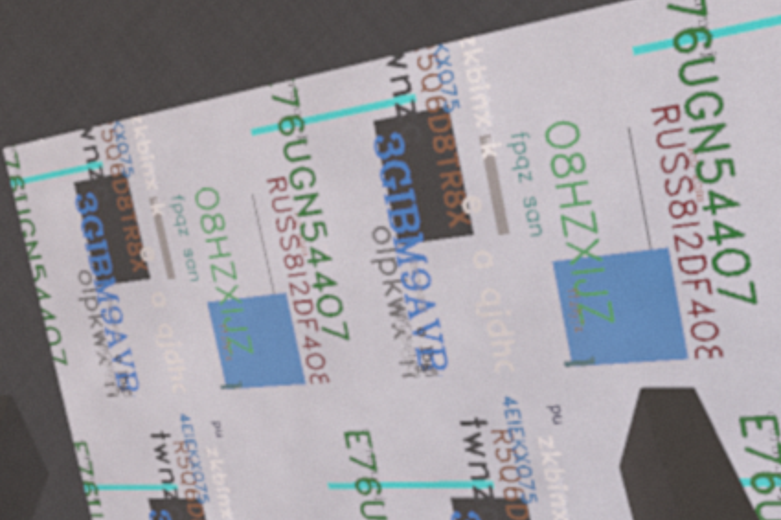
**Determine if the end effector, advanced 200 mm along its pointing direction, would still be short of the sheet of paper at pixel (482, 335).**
No.

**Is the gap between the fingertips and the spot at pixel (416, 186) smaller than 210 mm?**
Yes.

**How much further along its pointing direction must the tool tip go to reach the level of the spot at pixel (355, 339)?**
Approximately 99 mm.

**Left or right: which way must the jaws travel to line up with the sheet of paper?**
Right.

